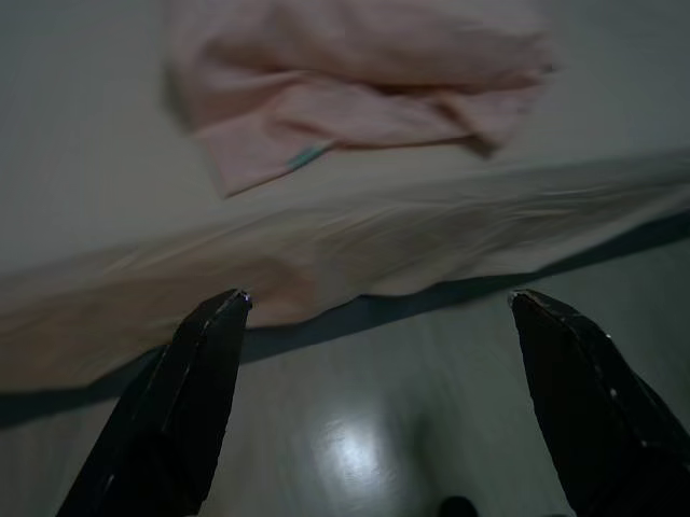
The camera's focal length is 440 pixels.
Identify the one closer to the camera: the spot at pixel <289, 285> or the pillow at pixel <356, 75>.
The pillow at pixel <356, 75>.
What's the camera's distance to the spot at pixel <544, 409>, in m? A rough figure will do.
Approx. 0.09 m.
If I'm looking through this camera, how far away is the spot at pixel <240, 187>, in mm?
Approx. 416 mm.
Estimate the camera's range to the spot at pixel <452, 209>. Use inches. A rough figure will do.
Approx. 21 in.
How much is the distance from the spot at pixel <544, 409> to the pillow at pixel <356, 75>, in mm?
Approx. 440 mm.
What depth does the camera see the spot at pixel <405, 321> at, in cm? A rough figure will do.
Approx. 85 cm.
